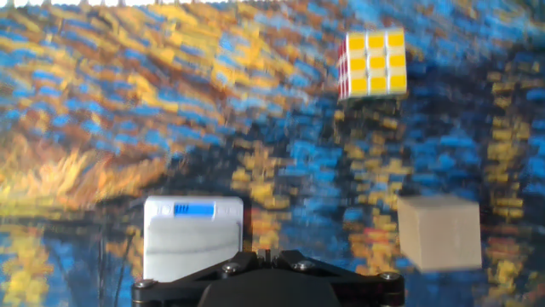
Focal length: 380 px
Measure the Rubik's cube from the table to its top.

I'd say 0.055 meters.

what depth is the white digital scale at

The camera is 0.411 meters from the white digital scale.

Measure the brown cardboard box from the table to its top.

Its top is 0.062 meters up.

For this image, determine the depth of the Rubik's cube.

The depth is 0.365 meters.

